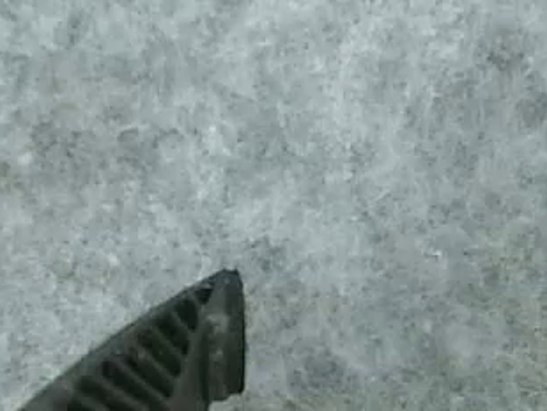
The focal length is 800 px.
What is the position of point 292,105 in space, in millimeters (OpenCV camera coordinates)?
(3, -17, 133)

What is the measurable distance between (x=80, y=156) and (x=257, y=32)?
35mm

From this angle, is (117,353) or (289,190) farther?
(289,190)

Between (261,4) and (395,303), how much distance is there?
0.183ft

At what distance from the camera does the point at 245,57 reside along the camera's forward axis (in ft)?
0.430

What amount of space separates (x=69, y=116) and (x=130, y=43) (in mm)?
15

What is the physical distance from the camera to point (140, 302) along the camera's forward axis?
0.424ft

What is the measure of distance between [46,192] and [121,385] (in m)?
0.040

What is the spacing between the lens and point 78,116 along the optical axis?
12.6 cm

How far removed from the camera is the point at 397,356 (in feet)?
0.453

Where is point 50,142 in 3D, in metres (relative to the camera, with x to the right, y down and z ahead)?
(-0.035, -0.010, 0.125)

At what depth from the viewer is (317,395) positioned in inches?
5.34

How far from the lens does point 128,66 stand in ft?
0.418

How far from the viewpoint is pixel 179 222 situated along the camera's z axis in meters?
0.130

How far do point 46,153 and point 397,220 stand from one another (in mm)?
59

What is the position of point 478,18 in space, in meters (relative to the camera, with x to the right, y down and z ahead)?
(0.036, -0.033, 0.139)

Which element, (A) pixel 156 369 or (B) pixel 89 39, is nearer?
(A) pixel 156 369

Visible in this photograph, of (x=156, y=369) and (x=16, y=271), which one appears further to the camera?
(x=16, y=271)

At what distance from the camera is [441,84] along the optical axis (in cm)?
13.8

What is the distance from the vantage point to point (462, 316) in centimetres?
14.1

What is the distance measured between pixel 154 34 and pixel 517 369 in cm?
8.6
